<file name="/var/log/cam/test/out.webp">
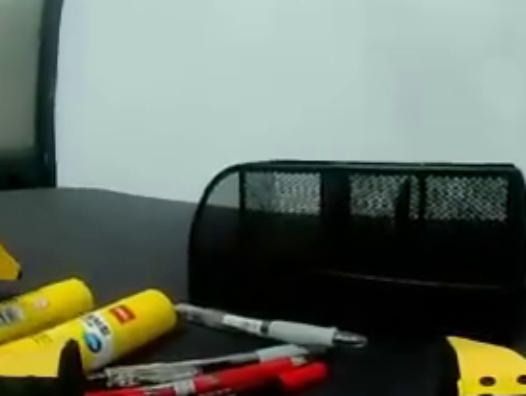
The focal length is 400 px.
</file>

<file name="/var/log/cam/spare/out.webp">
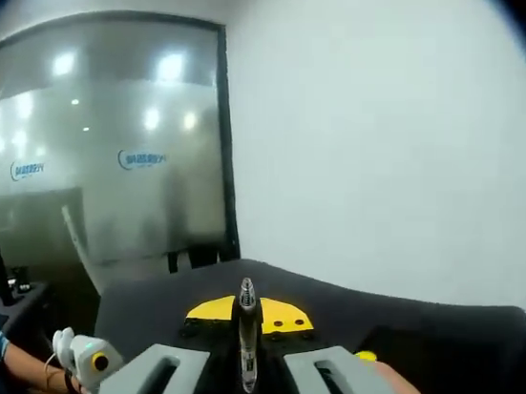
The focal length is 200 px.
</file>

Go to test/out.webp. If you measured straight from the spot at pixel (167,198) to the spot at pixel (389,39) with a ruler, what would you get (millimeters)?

I get 531 mm.

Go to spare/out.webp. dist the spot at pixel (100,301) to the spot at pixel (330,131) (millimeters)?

It's about 915 mm.

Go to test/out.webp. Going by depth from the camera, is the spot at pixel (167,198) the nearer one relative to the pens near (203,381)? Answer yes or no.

No

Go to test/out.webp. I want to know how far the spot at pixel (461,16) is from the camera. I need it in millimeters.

Roughly 500 mm.

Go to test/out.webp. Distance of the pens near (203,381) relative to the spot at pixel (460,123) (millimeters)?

About 511 mm apart.

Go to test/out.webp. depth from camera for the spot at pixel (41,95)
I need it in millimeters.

I'd say 992 mm.

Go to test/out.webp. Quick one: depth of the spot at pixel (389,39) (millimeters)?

The depth is 563 mm.

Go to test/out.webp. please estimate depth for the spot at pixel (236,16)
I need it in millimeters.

The camera is 690 mm from the spot at pixel (236,16).

